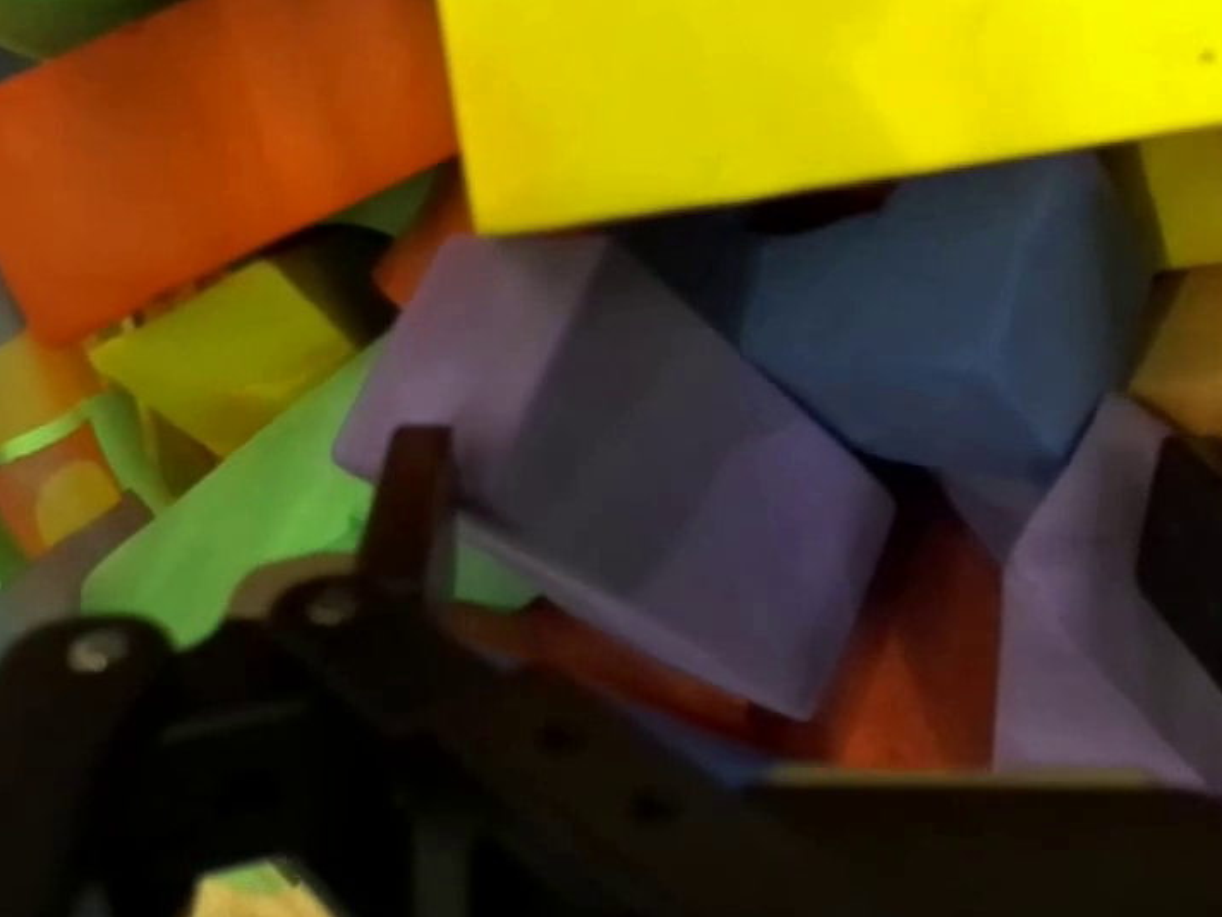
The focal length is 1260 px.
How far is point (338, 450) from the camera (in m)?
0.170
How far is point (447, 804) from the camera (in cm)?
9.0
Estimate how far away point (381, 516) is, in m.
0.131
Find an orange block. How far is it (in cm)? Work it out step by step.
Position in the image: (227, 121)
Endpoints: (155, 16), (267, 242)
Span in the image = √((267 - 155)² + (242 - 16)²) = 252 px
Actual span ≈ 3.5 cm
Distance = focal length × actual span / span in the image = 1260 × 3.5 / 252 = 17.5 cm
